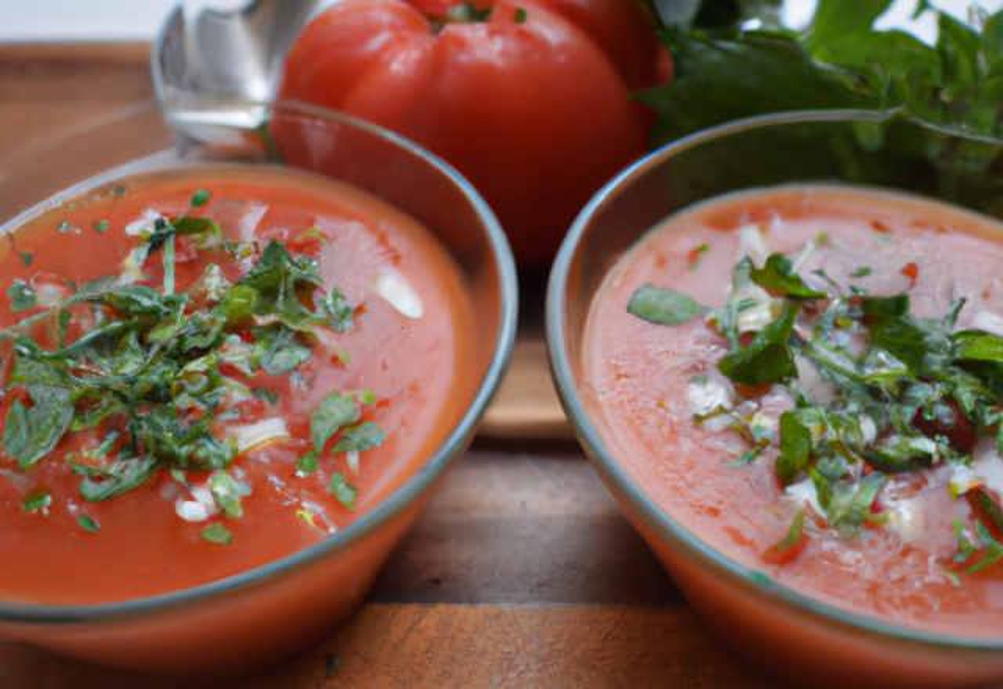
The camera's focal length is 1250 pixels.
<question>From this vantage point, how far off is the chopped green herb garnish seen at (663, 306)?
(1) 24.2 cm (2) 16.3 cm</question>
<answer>1</answer>
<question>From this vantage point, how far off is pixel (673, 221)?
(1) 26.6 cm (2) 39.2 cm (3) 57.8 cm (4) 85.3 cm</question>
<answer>1</answer>
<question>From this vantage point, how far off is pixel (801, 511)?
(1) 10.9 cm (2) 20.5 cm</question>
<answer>2</answer>
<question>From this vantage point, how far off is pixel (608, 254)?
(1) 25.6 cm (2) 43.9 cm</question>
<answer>1</answer>
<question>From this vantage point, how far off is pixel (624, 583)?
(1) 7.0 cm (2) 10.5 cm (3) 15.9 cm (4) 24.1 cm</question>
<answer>4</answer>
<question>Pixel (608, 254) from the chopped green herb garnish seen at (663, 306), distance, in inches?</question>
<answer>0.8 in</answer>
